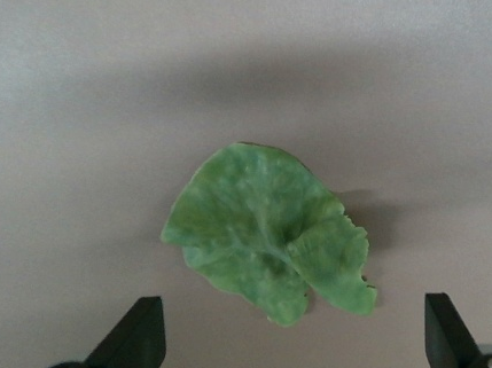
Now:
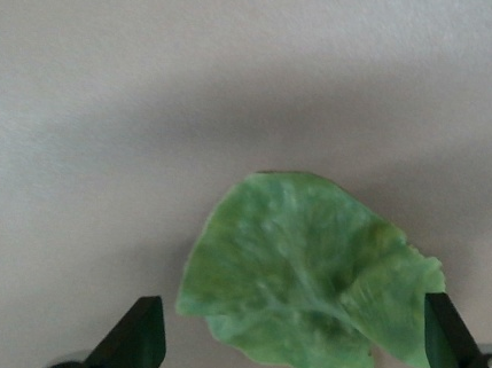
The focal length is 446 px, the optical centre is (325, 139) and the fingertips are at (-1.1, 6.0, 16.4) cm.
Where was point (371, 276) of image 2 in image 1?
[312, 234]
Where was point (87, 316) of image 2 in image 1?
[91, 236]
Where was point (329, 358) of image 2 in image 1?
[273, 292]
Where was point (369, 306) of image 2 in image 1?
[307, 255]
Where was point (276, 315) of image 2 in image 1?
[238, 253]
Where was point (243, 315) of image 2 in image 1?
[212, 250]
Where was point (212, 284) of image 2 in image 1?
[192, 223]
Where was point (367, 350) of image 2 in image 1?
[304, 291]
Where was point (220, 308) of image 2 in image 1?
[195, 242]
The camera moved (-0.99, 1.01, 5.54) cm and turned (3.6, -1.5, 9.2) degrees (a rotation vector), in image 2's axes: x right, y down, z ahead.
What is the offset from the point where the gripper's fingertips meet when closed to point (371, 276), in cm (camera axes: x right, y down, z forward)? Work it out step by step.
Match in image 1: (312, 234)
Lens distortion: small
Without the rotation = (312, 234) rotated by (-3.6, 1.5, -9.2) degrees = (341, 264)
Shift in x = 341 - 371 = -30 px
Pixels from centre = 341 - 325 = 16 px
Depth = (focal length · move right - pixels from centre · move ahead) / shift = (446 · (-0.99) - 16 · 5.54) / (-30) = (-441.54 - 88.64) / (-30) = -530.18 / (-30) = 17.7 cm
Right of the camera = (x - centre x) · depth / focal length = (371 - 325) · 17.7 / 446 = 1.8 cm
Down from the camera = (y - centre y) · depth / focal length = (276 - 139) · 17.7 / 446 = 5.4 cm
From the fingertips = (right, down, depth) - fingertips = (1.8, 5.4, 17.7) - (-1.1, 6.0, 16.4) = (2.9, -0.6, 1.3) cm
Between the fingers? maybe
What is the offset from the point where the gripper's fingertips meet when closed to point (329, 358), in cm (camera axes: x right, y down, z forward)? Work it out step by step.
Match in image 1: (273, 292)
Lens distortion: small
Without the rotation = (273, 292) rotated by (-3.6, 1.5, -9.2) degrees = (312, 329)
Shift in y = 329 - 358 = -29 px
Pixels from centre = 329 - 139 = 190 px
Depth = (focal length · move down - pixels from centre · move ahead) / shift = (446 · 1.01 - 190 · 5.54) / (-29) = (450.46 - 1052.6) / (-29) = -602.14 / (-29) = 20.8 cm
Right of the camera = (x - centre x) · depth / focal length = (329 - 325) · 20.8 / 446 = 0.2 cm
Down from the camera = (y - centre y) · depth / focal length = (358 - 139) · 20.8 / 446 = 10.2 cm
From the fingertips = (right, down, depth) - fingertips = (0.2, 10.2, 20.8) - (-1.1, 6.0, 16.4) = (1.3, 4.2, 4.4) cm
Between the fingers? no
